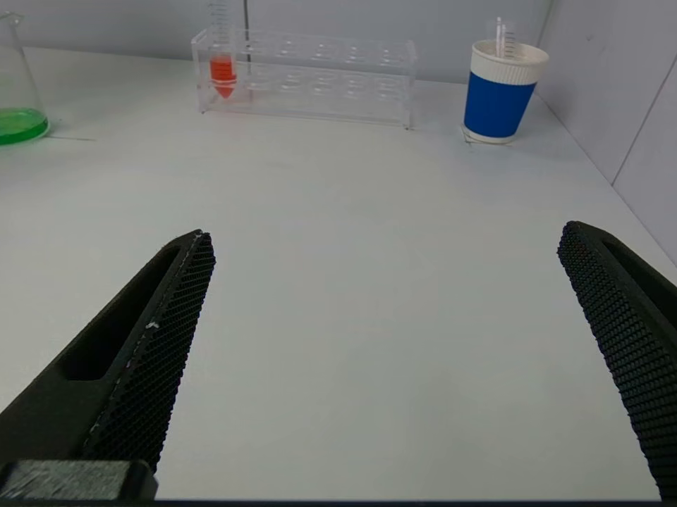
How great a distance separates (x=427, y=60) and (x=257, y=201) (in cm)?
40.7

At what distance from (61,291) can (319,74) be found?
45.4cm

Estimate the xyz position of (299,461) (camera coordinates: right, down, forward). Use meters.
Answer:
(-0.018, 0.098, 0.214)

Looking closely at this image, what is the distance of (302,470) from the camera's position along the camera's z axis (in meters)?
0.211

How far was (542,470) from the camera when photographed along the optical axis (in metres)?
0.217

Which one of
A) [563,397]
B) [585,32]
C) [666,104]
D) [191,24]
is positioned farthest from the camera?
[191,24]

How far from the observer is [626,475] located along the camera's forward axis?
0.216 metres

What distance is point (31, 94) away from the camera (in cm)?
43.8

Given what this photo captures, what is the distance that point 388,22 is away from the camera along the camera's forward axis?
2.052 feet

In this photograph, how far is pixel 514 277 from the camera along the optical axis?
1.075 ft

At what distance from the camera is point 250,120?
510 mm

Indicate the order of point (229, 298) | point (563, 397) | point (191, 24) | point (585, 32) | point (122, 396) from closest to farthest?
point (122, 396) → point (563, 397) → point (229, 298) → point (585, 32) → point (191, 24)

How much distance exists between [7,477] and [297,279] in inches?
9.97

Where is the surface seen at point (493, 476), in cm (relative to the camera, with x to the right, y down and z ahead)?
(7.3, 10.6, 21.3)

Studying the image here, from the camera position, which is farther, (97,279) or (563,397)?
(97,279)

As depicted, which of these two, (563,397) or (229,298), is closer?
(563,397)

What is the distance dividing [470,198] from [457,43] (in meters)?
0.339

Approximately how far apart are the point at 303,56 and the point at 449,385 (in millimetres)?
551

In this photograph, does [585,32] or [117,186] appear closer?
[117,186]

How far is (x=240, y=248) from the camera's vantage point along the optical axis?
1.100 ft

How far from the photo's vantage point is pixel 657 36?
39.1 cm

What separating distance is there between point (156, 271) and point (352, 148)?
38.6 cm

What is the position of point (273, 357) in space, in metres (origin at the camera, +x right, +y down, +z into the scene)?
(-0.037, 0.059, 0.262)
